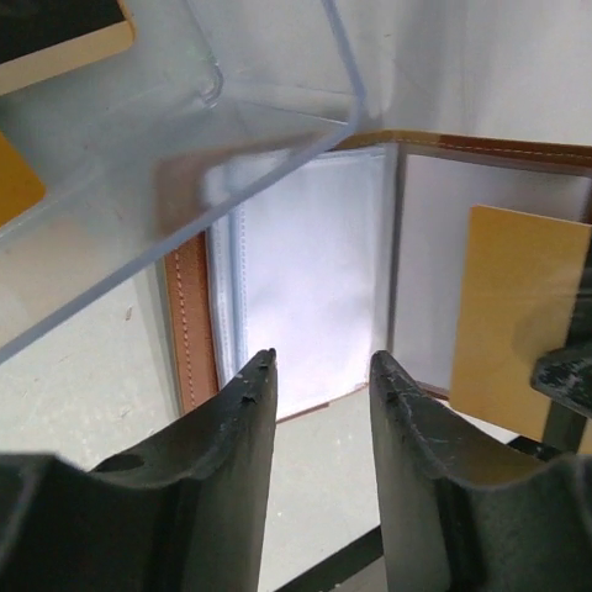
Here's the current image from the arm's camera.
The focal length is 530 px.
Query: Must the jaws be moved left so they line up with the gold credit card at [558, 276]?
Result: No.
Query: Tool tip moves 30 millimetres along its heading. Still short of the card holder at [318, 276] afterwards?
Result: Yes.
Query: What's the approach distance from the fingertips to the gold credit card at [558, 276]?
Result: 0.9 inches.
